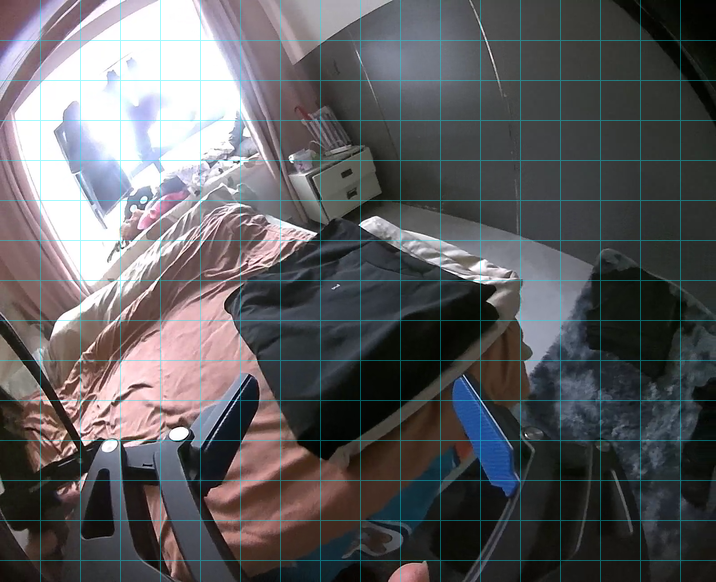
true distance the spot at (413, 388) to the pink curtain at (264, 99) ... 1.88m
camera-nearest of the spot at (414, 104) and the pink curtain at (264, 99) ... The spot at (414, 104)
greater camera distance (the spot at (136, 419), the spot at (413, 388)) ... The spot at (136, 419)
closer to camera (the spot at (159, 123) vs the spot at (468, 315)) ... The spot at (468, 315)
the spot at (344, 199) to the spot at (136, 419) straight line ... 1.56m
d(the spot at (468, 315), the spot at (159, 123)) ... 2.27m
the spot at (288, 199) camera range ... 1.79m
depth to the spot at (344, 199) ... 1.66m
